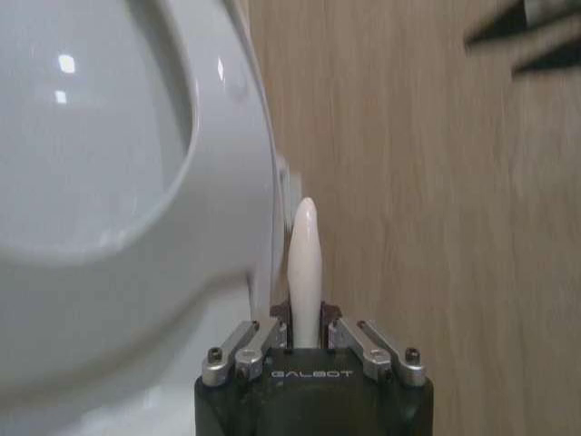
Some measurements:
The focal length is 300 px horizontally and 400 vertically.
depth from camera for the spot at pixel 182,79 31.1 cm
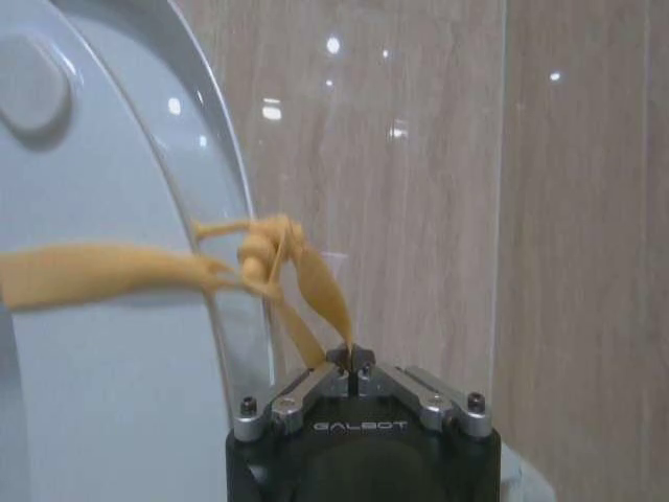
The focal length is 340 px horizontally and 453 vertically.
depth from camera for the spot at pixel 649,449 29.0 cm
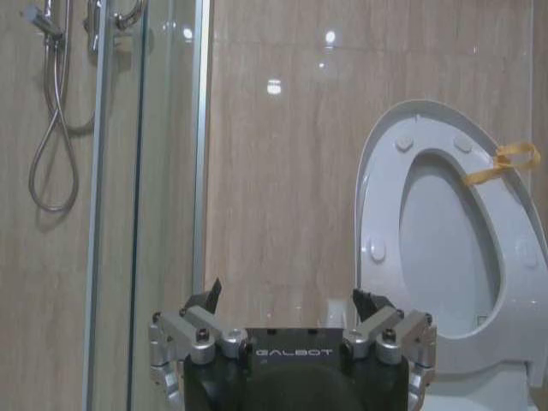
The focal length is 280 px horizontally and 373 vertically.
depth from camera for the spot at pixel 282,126 89.9 cm
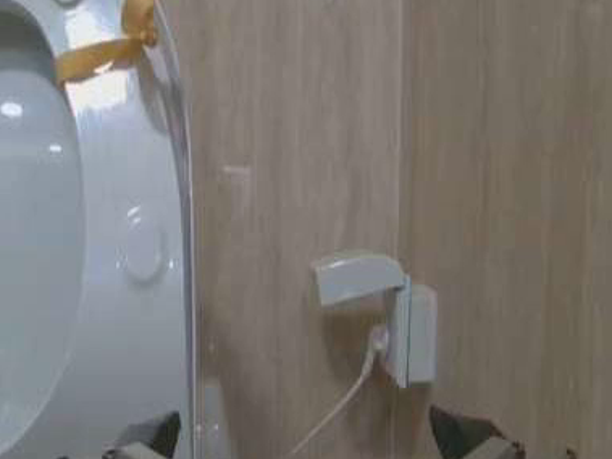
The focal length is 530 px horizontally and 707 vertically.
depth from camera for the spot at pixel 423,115 75.8 cm
